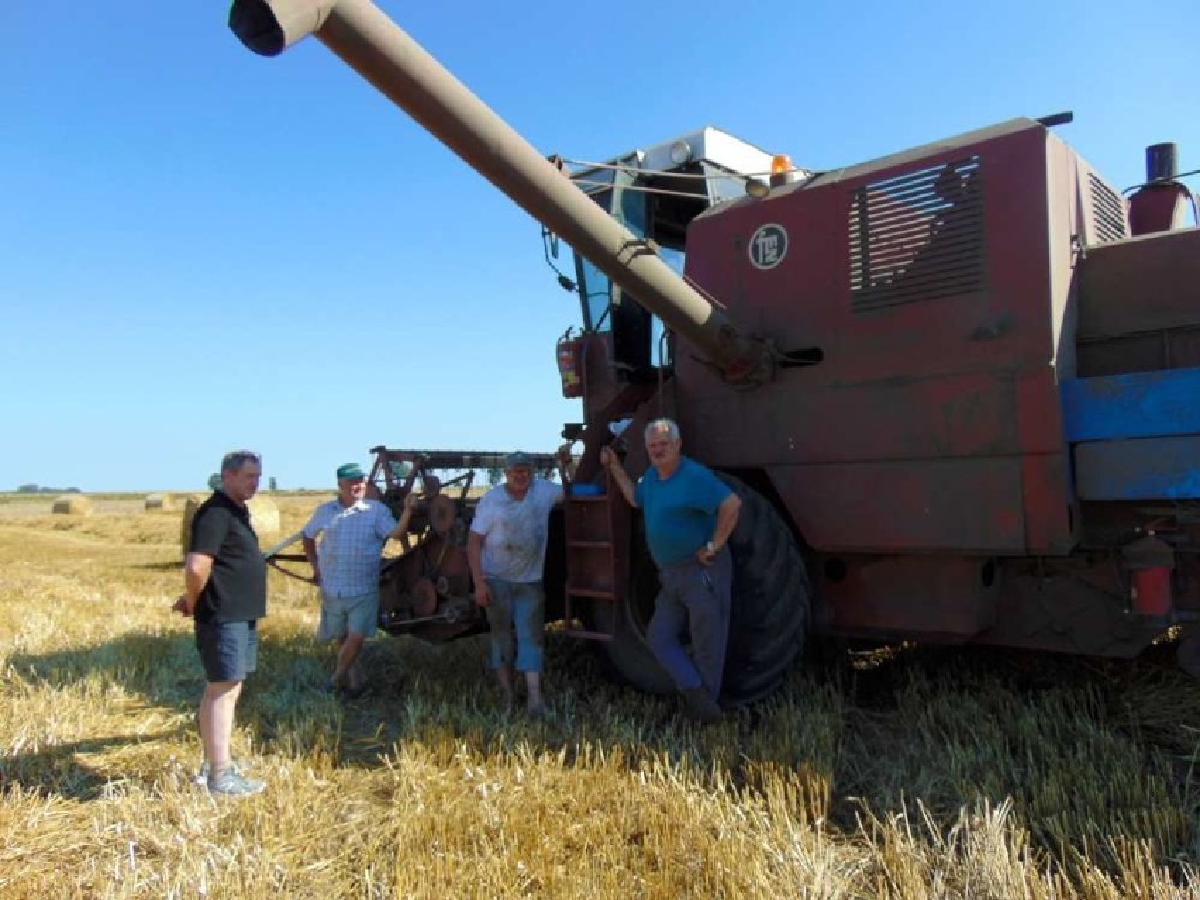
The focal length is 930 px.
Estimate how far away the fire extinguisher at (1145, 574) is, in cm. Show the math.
Edge pixels: (1148, 530), (1161, 619)
Physical span ≈ 33.6 cm
Span in the image = sqrt((1161 - 1148)^2 + (619 - 530)^2) = 90 px
Depth = focal length * physical span / span in the image = 930 * 33.6 / 90 = 347.2 cm
